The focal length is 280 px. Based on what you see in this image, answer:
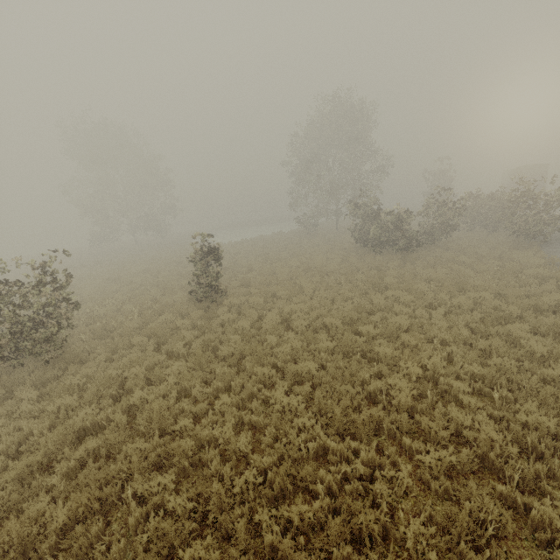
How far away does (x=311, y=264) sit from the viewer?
1917cm

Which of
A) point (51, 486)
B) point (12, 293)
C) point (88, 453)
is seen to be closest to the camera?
point (51, 486)

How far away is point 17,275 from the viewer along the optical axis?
28.0 meters

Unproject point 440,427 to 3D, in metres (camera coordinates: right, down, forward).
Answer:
(2.89, 2.65, 5.03)

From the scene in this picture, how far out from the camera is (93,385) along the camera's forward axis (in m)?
7.90

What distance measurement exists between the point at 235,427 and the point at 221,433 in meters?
0.50

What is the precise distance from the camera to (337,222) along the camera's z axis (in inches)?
1345

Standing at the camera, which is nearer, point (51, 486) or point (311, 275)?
point (51, 486)

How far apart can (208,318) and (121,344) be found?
3280 mm

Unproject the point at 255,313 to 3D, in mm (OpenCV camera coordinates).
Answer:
(-1031, 1393, 11578)

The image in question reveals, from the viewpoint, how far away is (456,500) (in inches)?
173

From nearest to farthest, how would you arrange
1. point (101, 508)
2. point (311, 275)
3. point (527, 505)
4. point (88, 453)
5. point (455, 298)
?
point (527, 505) < point (101, 508) < point (88, 453) < point (455, 298) < point (311, 275)

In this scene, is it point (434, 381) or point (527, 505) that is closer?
point (527, 505)

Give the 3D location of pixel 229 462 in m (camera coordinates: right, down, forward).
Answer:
(-0.92, 3.32, 5.10)

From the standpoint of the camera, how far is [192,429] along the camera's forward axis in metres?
5.82

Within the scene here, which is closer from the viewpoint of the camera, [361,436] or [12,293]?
[361,436]

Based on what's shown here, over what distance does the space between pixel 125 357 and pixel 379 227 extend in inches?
648

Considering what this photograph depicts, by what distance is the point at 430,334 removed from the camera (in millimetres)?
8688

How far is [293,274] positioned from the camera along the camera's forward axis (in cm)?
1666

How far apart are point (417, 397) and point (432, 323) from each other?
14.8ft
